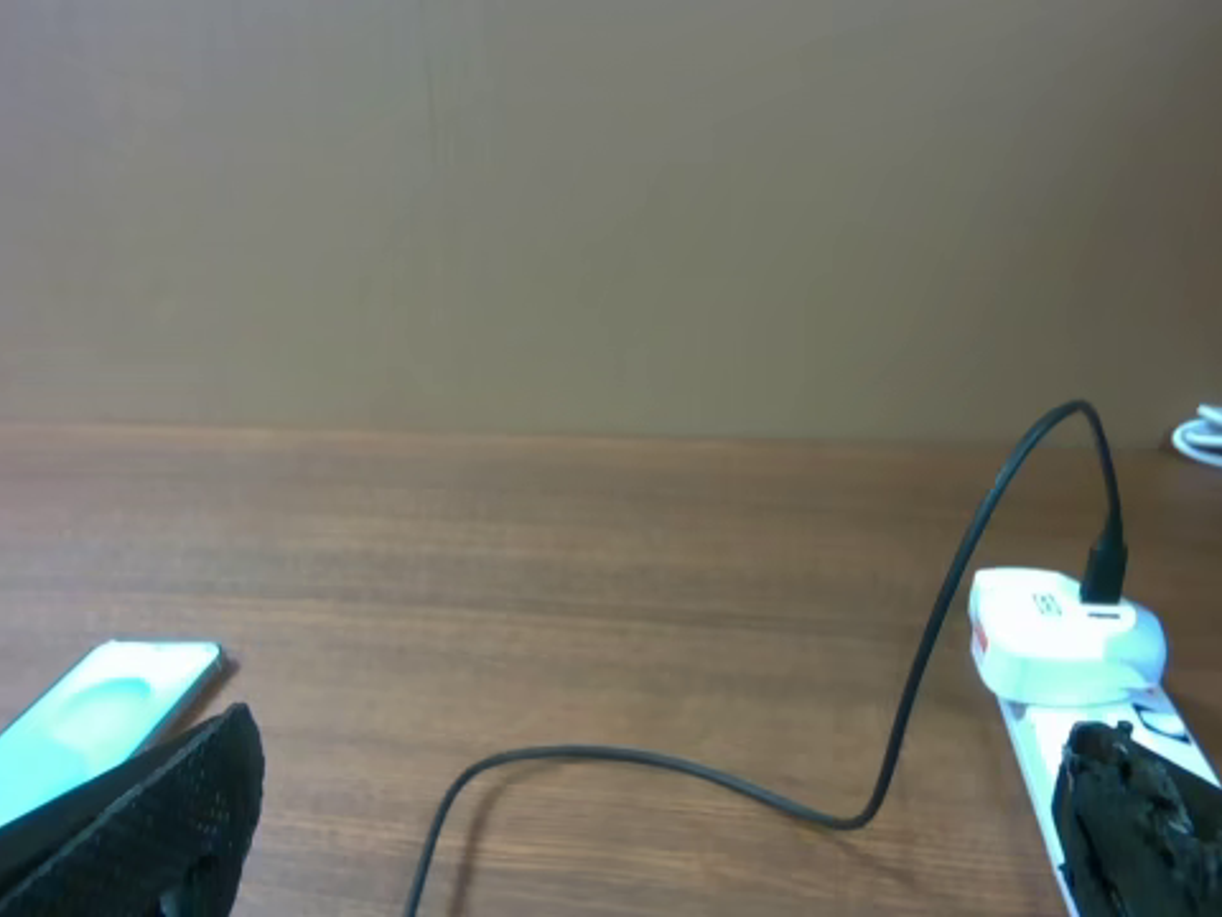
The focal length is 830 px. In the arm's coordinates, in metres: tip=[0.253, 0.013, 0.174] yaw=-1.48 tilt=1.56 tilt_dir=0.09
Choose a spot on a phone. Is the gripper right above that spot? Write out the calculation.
Phone: pixel (128, 689)
Spot straight below the gripper: below the picture
Error right in the picture ~ -0.248 m
Error up in the picture ~ 0.223 m
Picture right, in the arm's axes = (cos(yaw), sin(yaw)) = (cos(-1.48), sin(-1.48)) = (0.091, -0.996)
Picture up, in the arm's axes = (-sin(yaw), cos(yaw)) = (0.996, 0.091)
Move = error right * picture right + error up * picture up = -0.248 * (0.091, -0.996) + 0.223 * (0.996, 0.091) = (0.200, 0.267) m
New position = tip + move = (0.253, 0.013) + (0.200, 0.267) = (0.453, 0.280) m
Distance to move = sqrt(0.200**2 + 0.267**2) = 0.334 m
Lined up (within 0.02 m)? 0.334 >= 0.02, so no
